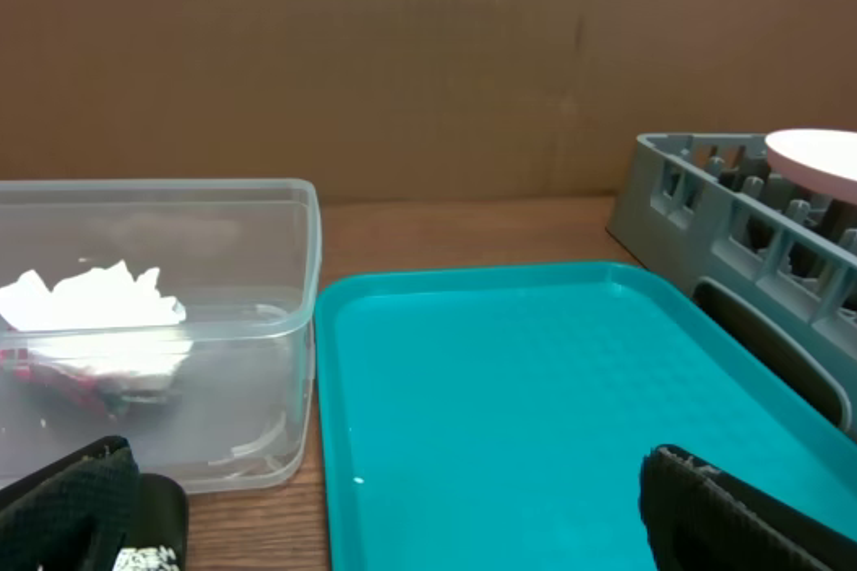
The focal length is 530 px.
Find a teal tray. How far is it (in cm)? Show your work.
Location: (511, 376)
Edges: (322, 421), (815, 411)
Apparent size = sqrt((815 - 322)^2 + (421 - 411)^2) = 493 px
True size: about 30.5 cm
Distance from the camera = focal length * true size / apparent size = 530 * 30.5 / 493 = 32.8 cm
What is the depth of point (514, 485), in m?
0.287
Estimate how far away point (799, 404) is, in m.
0.332
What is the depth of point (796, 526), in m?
0.064
